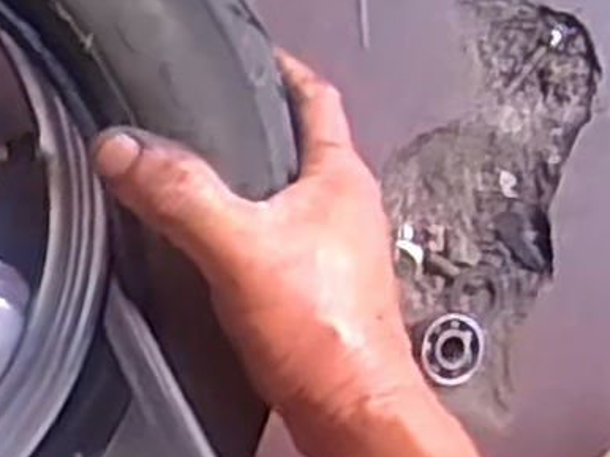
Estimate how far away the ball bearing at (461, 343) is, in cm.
50.9
